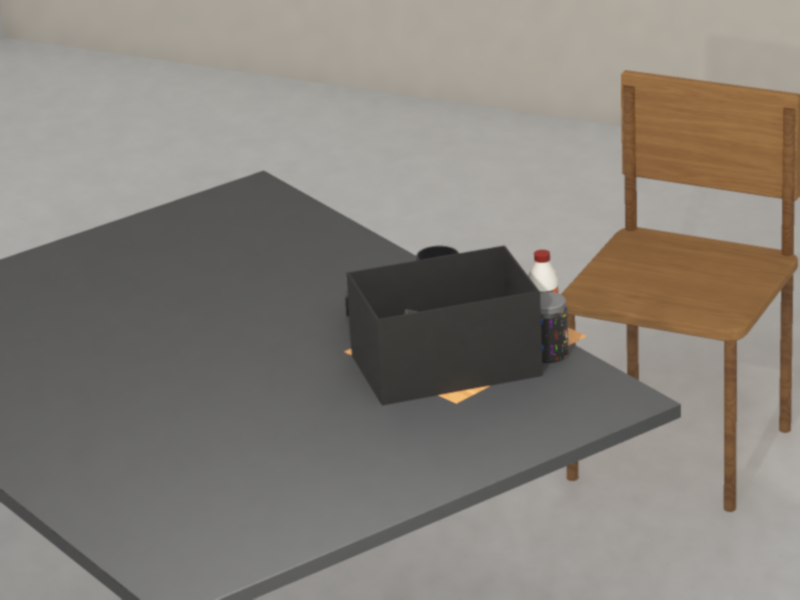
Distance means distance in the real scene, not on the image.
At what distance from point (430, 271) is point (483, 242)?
2.524 meters

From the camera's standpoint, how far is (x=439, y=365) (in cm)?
524.4

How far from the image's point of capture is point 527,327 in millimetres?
5262

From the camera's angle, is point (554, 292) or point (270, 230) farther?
point (270, 230)

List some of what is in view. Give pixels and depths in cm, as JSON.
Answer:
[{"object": "jar", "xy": [554, 327], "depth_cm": 531.9}]

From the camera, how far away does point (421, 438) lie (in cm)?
513.6

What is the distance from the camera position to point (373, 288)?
211.23 inches

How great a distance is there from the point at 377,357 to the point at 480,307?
201mm

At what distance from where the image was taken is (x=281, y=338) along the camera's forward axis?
5.492m

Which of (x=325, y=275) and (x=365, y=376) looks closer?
(x=365, y=376)

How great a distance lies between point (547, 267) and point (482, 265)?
11.9 centimetres

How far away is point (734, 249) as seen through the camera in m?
6.760

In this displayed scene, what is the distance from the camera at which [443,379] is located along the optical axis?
207.05 inches

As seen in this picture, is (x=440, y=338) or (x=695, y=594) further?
(x=695, y=594)

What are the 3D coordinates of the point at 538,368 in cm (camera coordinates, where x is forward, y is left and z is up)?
(530.6, -24.8, -12.3)

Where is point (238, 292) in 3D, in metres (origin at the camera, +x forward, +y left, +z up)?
(5.668, 0.309, 0.014)

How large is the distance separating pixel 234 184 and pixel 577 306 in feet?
2.935

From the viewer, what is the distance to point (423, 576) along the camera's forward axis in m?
6.446
